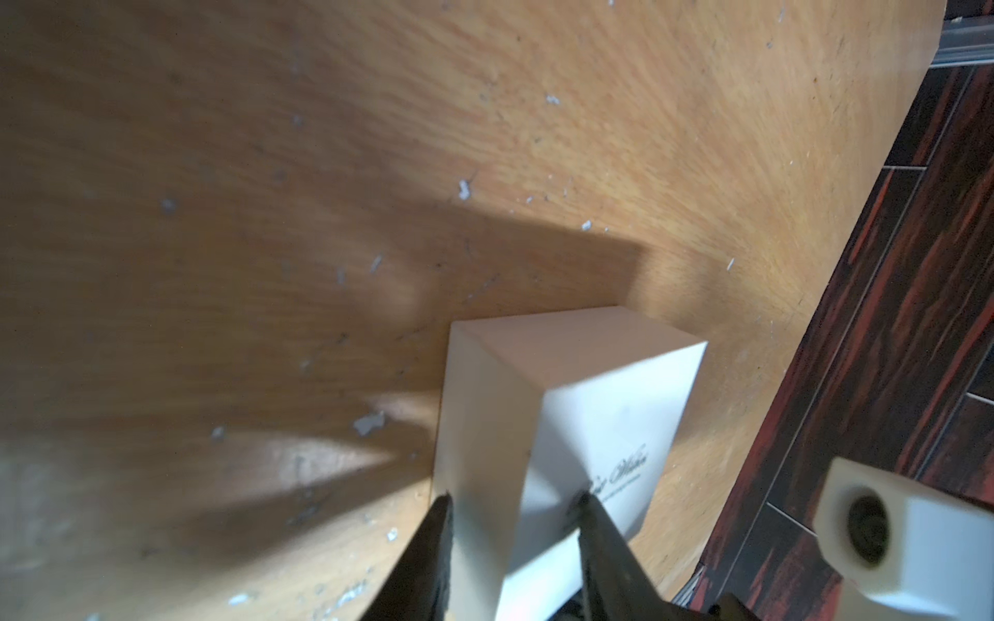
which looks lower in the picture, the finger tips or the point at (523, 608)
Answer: In the picture, the point at (523, 608) appears lower than the finger tips.
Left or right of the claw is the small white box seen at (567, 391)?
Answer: The small white box seen at (567, 391) lies to the gripper's right.
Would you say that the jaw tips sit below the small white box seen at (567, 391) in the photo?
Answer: Yes.
